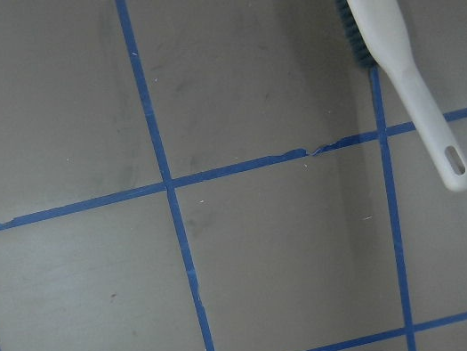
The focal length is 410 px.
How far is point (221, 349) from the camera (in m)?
0.50
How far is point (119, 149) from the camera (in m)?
0.44
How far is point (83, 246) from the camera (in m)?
0.46
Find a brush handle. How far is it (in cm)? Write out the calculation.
Location: (444, 149)
Opposite edges: (402, 67), (464, 189)
Apparent size = √((464 - 402)² + (189 - 67)²) = 137 px
Real size ≈ 12.4 cm
Distance = focal length × real size / apparent size = 410 × 12.4 / 137 = 37.1 cm
